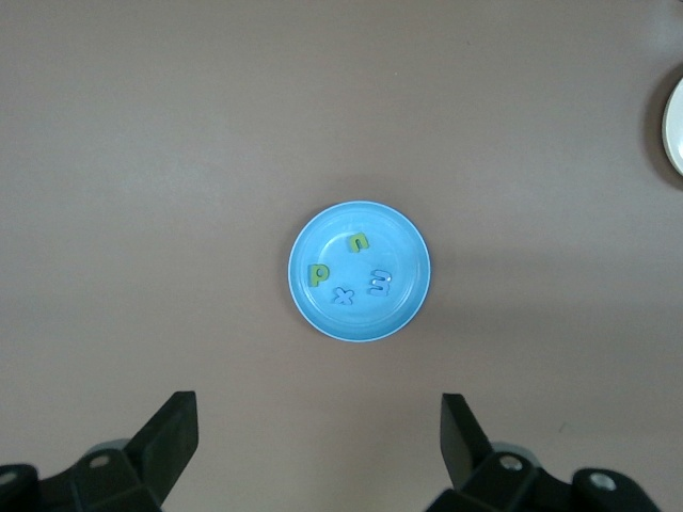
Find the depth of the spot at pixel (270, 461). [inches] That's 24.9in.
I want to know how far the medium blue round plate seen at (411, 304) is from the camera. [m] Close to 0.594m.
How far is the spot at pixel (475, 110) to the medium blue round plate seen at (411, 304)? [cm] About 29.2cm.
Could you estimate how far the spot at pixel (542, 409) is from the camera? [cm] About 64.8cm.
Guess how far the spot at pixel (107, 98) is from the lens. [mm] 556mm, roughly.
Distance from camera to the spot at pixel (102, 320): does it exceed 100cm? No
